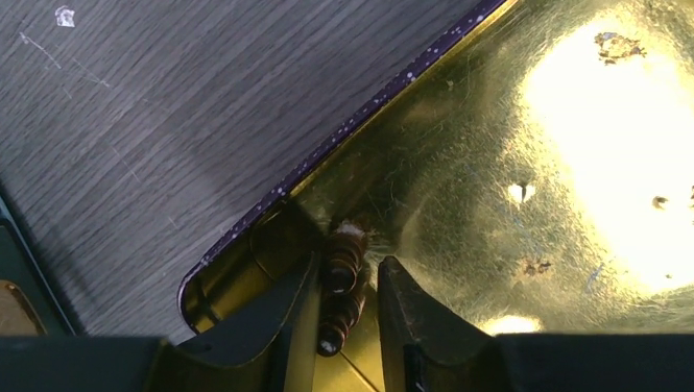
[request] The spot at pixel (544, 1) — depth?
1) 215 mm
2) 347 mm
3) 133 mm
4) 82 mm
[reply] 3
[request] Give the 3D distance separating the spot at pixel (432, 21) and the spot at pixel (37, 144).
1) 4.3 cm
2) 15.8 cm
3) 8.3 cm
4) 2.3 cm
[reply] 2
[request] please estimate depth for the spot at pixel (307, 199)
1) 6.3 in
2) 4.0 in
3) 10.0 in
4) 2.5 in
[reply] 1
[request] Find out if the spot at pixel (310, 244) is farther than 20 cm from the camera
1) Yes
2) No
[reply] 2
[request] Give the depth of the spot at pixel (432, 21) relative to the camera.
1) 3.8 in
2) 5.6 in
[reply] 2
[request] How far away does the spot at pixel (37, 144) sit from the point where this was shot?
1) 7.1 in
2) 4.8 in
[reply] 1
